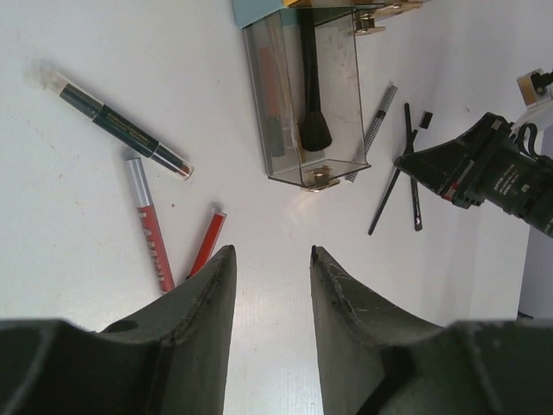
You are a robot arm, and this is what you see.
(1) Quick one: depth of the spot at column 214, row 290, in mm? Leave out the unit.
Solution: 99
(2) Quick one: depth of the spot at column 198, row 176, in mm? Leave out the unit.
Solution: 336
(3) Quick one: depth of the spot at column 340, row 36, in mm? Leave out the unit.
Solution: 340
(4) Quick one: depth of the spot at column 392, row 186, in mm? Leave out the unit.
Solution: 477
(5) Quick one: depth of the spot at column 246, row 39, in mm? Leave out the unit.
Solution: 331
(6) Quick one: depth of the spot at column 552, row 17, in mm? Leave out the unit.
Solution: 638
